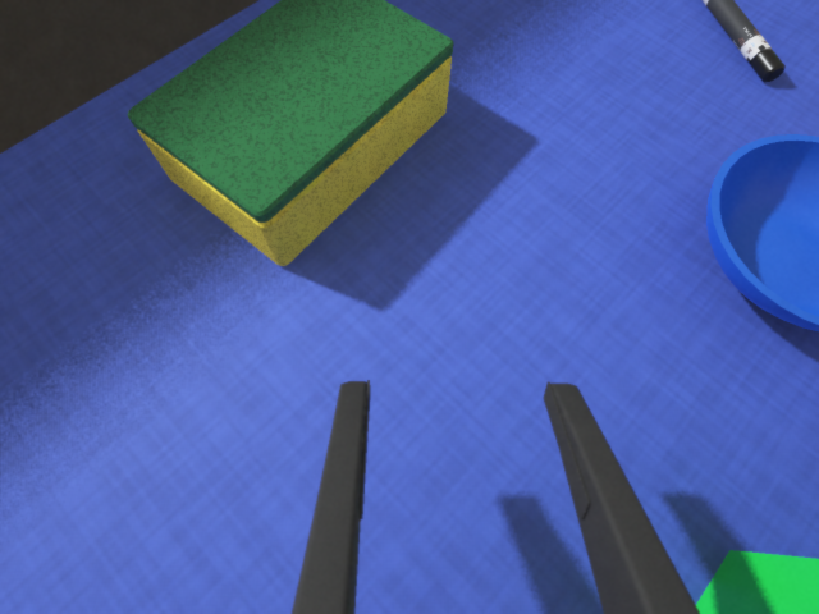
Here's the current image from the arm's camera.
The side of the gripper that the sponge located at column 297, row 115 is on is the left.
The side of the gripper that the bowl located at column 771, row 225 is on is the right.
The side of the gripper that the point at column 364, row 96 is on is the left.
